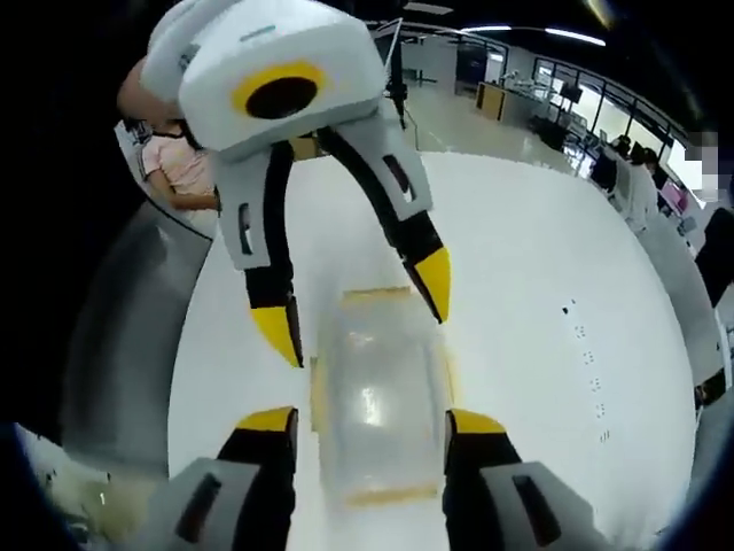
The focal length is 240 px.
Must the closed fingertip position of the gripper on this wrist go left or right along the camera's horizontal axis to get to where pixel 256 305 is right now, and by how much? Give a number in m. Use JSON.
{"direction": "left", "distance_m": 0.073}

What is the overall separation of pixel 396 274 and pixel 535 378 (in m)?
0.228

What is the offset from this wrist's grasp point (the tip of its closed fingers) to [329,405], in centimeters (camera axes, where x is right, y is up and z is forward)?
(-5.2, -6.0, 10.6)

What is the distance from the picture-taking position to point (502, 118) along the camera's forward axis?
10.176 feet

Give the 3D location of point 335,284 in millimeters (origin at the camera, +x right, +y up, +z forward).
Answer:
(-44, 16, 318)

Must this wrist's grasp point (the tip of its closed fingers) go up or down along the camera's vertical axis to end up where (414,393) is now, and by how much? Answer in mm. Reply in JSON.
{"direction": "down", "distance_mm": 47}

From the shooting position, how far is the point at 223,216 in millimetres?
101

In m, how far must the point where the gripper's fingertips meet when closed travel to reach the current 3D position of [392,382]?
0.124

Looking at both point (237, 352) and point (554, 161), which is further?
point (554, 161)

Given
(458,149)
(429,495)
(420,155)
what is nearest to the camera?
(429,495)

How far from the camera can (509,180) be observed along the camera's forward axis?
1.561 ft

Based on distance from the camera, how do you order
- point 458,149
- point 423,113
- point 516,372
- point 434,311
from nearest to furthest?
point 434,311, point 516,372, point 458,149, point 423,113

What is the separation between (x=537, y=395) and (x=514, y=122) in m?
5.170

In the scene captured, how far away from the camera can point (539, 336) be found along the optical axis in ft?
0.854

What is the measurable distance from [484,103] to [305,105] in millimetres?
5449

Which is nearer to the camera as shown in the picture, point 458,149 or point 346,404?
point 346,404

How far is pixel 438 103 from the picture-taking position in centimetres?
365.5

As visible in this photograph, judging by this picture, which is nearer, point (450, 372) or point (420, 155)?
point (450, 372)

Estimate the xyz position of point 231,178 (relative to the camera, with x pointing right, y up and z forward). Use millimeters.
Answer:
(-67, 57, 93)

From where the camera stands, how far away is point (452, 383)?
0.789 feet

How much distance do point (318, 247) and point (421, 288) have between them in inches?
10.16

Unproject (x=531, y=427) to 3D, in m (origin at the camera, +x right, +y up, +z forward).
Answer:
(0.188, -0.152, 0.201)

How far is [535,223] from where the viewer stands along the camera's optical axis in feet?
1.262

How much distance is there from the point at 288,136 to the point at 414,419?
254mm

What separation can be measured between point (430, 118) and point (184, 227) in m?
3.953

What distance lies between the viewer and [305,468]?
0.196m

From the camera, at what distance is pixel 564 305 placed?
0.283 metres
